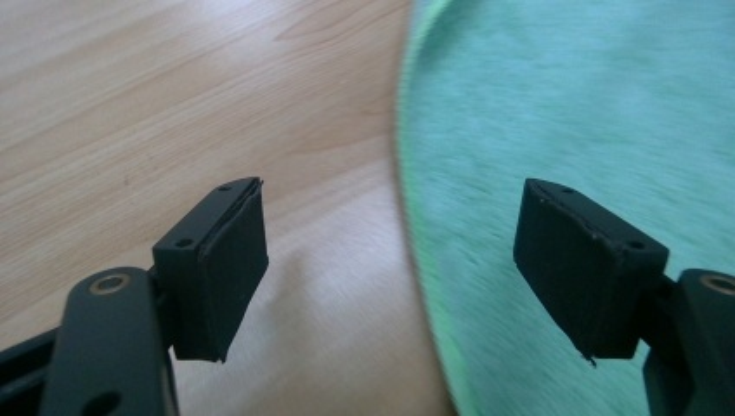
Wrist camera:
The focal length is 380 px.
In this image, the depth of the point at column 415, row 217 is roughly 0.133 meters.
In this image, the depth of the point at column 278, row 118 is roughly 0.149 meters.
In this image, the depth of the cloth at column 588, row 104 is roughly 0.152 meters.
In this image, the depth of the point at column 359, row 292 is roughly 0.123 meters.
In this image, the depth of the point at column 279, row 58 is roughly 0.161 meters.
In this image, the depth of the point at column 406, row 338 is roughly 0.117 meters.
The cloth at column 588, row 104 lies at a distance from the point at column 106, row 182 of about 0.189 meters.
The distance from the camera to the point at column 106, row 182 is 0.138 meters.
